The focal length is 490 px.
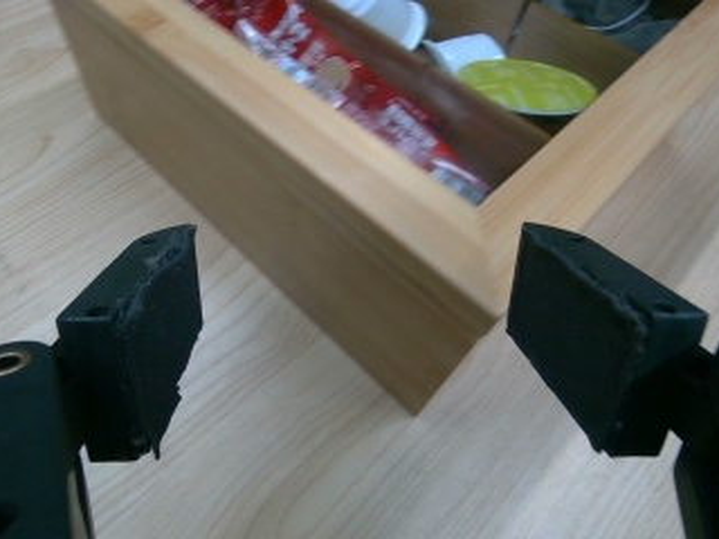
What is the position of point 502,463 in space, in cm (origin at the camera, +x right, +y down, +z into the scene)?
(5.3, 7.3, 18.5)

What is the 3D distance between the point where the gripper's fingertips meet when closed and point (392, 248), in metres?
0.02

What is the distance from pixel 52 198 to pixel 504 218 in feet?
0.68

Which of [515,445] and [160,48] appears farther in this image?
[515,445]

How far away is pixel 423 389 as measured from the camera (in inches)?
6.65

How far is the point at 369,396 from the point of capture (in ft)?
0.63

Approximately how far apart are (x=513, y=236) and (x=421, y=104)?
87mm

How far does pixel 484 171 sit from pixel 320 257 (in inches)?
3.07

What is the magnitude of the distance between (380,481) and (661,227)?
193 millimetres

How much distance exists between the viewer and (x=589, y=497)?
0.18 m

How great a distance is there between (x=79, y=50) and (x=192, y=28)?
3.41 inches

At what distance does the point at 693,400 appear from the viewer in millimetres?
69

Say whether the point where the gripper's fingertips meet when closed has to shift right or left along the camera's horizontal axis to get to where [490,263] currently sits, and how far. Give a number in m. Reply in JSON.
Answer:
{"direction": "right", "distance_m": 0.031}

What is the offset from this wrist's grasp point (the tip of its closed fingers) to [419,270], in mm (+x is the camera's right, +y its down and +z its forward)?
(14, -2, 16)

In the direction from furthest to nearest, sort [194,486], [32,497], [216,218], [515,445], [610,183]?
[216,218], [515,445], [194,486], [610,183], [32,497]

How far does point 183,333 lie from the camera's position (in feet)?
0.29

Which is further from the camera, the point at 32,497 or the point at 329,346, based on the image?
the point at 329,346

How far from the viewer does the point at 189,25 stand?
6.56 inches

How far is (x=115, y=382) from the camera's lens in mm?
69

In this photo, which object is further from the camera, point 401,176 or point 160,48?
point 160,48

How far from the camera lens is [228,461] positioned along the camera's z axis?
0.17 meters

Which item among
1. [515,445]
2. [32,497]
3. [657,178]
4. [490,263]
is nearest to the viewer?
[32,497]

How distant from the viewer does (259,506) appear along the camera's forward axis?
6.55 inches

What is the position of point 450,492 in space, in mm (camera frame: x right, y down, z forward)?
(32, 80, 177)

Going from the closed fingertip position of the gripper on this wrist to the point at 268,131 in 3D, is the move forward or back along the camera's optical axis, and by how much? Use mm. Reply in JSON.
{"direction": "forward", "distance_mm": 31}

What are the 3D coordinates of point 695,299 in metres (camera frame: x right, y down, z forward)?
(0.155, 0.014, 0.236)

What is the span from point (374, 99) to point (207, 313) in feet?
0.36
